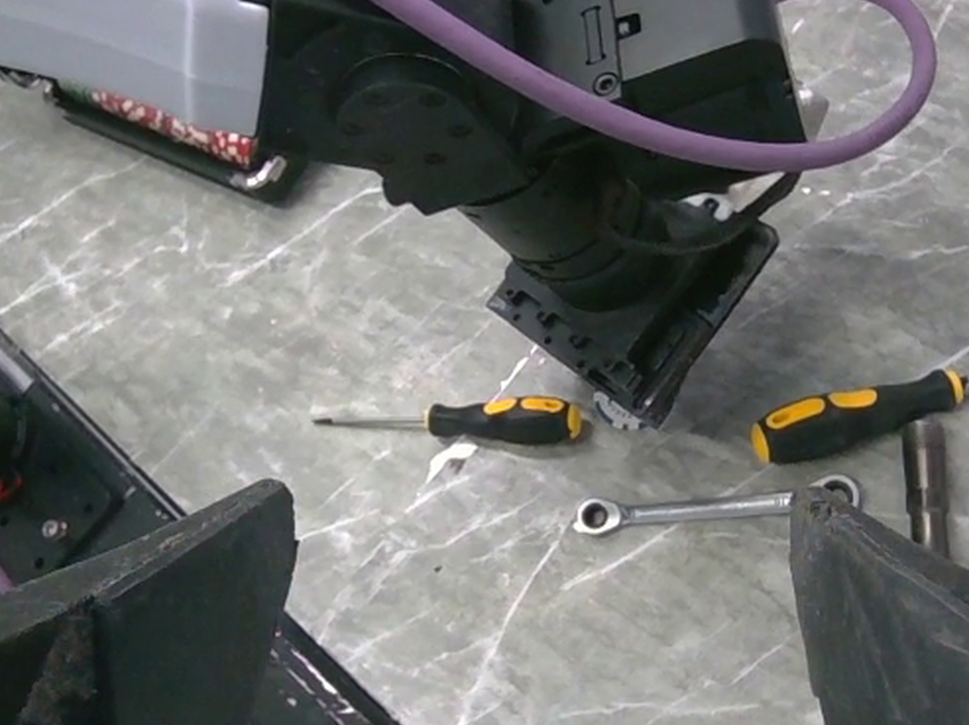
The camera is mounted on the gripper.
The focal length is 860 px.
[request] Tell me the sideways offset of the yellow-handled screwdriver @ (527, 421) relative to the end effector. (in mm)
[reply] 17mm left
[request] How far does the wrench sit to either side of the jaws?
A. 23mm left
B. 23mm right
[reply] B
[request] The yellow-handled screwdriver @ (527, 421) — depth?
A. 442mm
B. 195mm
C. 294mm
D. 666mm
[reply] A
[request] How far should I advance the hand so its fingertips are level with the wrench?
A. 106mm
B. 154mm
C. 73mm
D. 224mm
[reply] B
